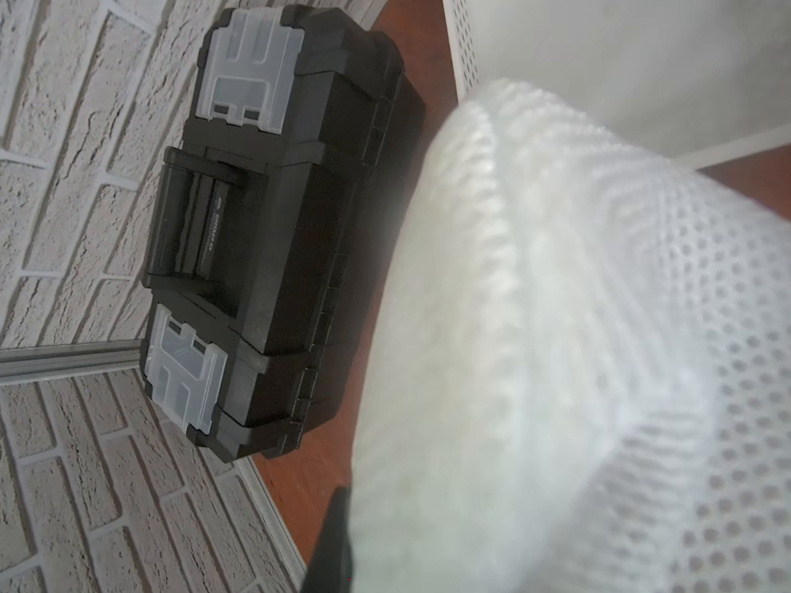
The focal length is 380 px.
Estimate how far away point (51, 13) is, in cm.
37.8
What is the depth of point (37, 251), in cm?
54.6
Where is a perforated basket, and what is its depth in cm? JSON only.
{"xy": [728, 49], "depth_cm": 30.3}
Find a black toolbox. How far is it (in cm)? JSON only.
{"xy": [278, 208], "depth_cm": 35.4}
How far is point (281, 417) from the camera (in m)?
0.405
